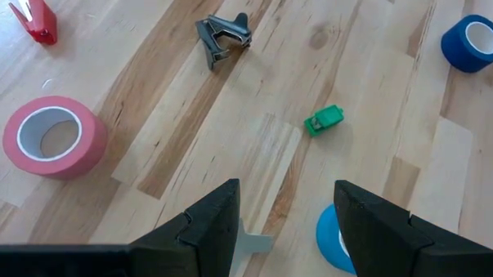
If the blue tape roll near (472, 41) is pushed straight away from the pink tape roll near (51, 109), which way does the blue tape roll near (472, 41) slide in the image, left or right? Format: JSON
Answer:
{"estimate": "right"}
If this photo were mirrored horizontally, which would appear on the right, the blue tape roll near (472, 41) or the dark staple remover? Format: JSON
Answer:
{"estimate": "the dark staple remover"}
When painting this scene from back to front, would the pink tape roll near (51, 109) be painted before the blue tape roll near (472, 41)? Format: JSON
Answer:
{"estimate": "no"}
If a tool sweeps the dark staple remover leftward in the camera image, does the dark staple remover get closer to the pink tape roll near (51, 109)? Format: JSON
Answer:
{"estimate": "yes"}
